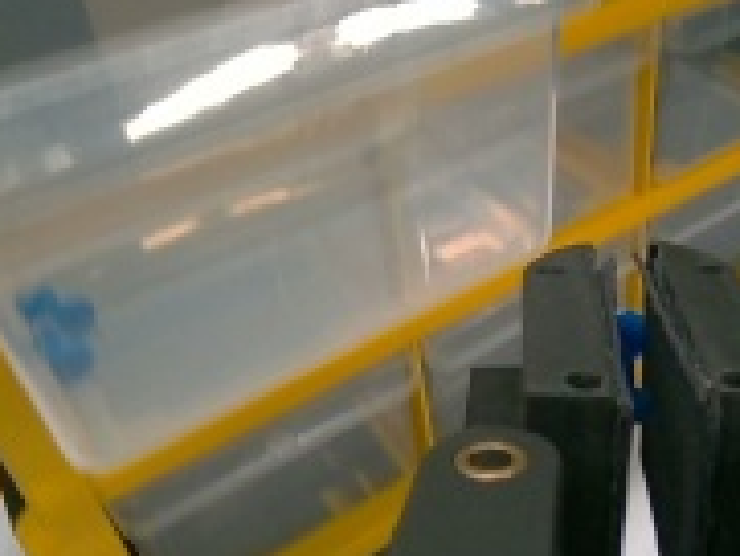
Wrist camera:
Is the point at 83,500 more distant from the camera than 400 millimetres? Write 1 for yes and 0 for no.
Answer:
0
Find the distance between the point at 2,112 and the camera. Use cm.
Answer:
12
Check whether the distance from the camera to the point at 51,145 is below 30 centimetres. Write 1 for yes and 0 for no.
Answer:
1
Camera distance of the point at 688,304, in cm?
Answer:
9
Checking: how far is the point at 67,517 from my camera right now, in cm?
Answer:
29
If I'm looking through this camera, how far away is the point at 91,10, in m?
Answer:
0.19
